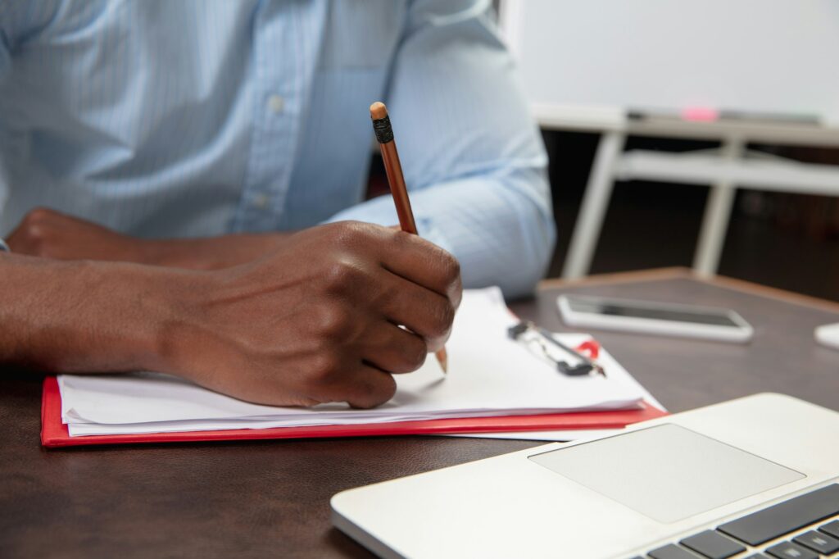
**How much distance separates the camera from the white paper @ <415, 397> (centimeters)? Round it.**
61

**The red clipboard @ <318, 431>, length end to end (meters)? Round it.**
0.29

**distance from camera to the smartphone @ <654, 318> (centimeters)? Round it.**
81

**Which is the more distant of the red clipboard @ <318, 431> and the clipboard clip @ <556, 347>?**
clipboard clip

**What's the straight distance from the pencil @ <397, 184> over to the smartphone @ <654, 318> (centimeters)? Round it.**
27

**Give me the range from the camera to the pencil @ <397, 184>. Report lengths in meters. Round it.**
0.60

